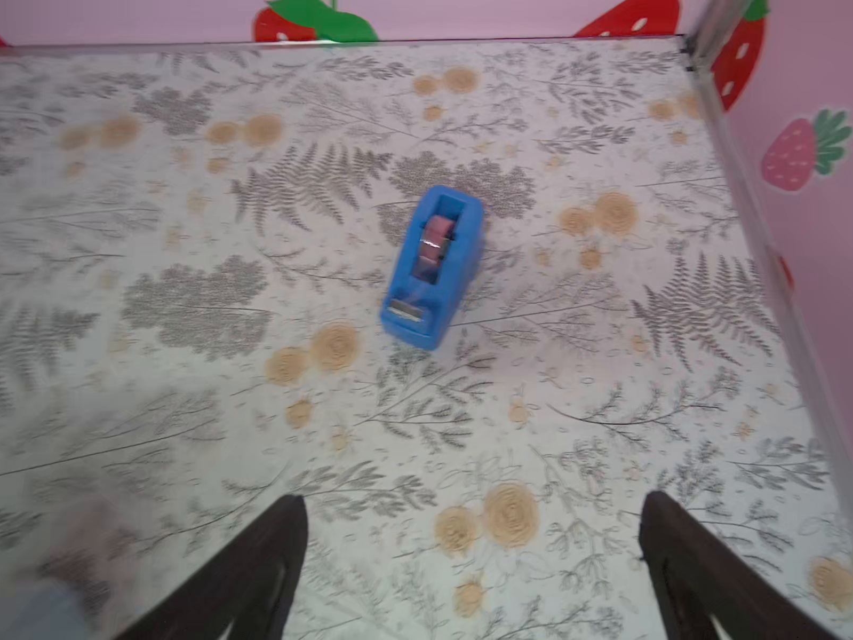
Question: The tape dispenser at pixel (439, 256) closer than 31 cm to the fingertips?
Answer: Yes.

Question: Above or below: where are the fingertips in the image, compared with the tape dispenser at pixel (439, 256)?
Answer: Below.

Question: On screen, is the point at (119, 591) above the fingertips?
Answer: No.

